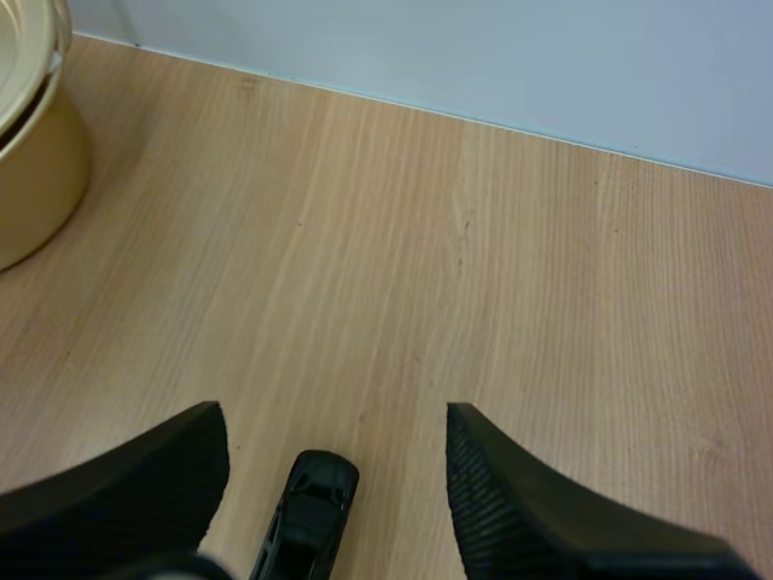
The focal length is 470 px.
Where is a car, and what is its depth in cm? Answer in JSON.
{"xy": [307, 514], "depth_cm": 17.3}
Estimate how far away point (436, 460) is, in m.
0.204
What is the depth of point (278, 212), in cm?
24.6
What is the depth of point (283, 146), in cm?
26.3
